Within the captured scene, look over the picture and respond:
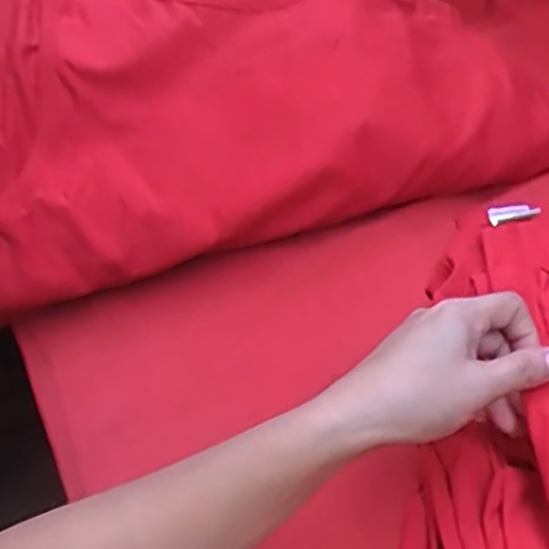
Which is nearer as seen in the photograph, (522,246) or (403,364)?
(403,364)

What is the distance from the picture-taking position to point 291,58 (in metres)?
0.555

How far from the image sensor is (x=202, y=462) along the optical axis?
0.344 m

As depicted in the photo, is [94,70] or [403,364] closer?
[403,364]

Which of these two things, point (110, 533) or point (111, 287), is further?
point (111, 287)

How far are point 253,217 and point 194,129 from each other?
79 mm

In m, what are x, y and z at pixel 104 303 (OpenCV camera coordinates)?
(-0.127, 0.022, 0.533)

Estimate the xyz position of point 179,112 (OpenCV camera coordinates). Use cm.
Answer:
(-7.2, -12.3, 54.3)

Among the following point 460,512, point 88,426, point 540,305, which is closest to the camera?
point 460,512

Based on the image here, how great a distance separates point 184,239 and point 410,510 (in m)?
0.254

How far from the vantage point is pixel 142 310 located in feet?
1.765

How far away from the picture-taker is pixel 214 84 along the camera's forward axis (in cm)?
55.1

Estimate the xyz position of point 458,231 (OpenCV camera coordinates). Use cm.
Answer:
(14.1, -3.3, 53.4)

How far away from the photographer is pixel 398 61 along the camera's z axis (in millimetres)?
547

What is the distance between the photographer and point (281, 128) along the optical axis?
53.4 centimetres

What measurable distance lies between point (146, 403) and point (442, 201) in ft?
0.913

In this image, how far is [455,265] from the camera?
49.9cm

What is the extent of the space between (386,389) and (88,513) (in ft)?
0.512

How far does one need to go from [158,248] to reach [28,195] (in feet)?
0.324

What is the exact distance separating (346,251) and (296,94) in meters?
0.126

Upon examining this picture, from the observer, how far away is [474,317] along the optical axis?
36.1cm

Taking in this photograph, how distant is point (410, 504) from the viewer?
424mm

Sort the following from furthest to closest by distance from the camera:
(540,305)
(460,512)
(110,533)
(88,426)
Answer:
(88,426) → (540,305) → (460,512) → (110,533)
